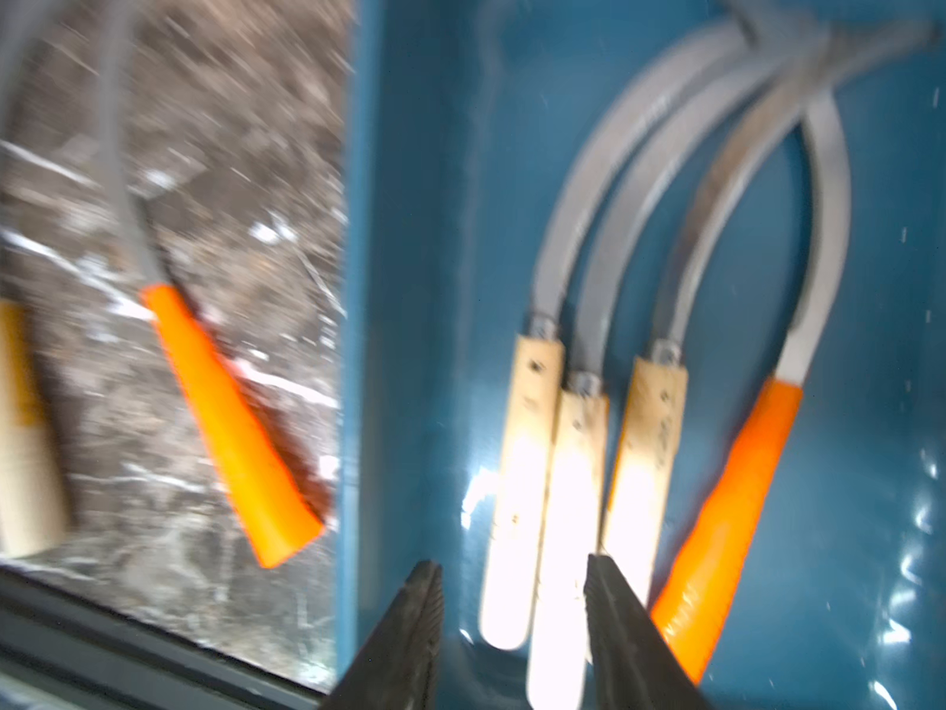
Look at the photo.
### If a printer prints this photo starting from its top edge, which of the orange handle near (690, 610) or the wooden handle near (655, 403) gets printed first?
the wooden handle

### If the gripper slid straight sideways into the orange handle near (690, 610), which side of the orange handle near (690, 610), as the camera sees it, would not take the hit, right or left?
right

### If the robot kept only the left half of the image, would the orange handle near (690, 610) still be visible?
no

